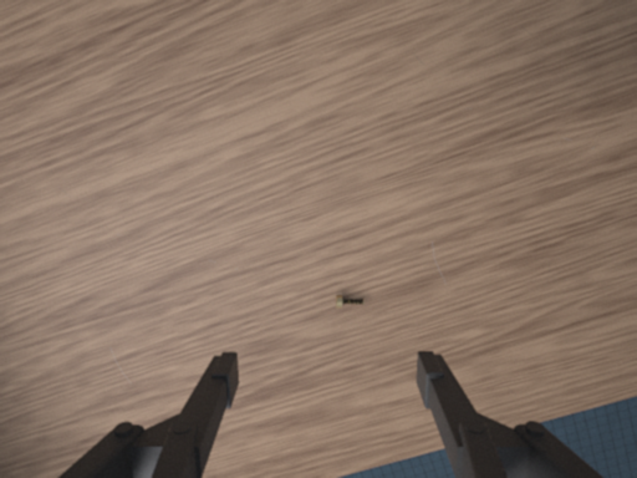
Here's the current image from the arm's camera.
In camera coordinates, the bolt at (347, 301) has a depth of 0.41 m.
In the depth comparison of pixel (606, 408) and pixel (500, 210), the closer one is pixel (500, 210).
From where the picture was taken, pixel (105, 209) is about 0.40 m away.
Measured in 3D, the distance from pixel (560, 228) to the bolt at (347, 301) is 0.19 m.
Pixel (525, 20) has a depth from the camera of 0.35 m.
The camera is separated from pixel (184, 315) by 0.43 m.
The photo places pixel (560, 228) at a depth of 0.39 m.
